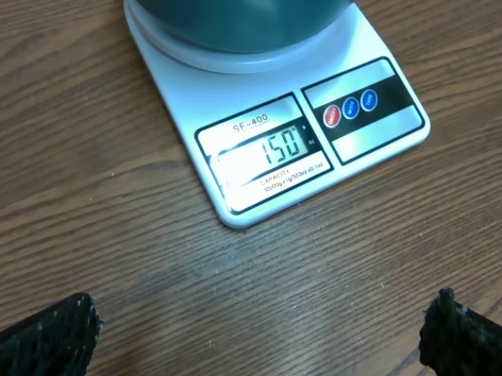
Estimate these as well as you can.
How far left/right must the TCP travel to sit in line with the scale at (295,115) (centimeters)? Right: 2 centimeters.
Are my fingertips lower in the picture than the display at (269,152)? Yes.
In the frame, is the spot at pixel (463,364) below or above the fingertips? Below.
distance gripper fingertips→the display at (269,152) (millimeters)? 126 millimeters.
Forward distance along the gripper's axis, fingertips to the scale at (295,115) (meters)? 0.14 meters.
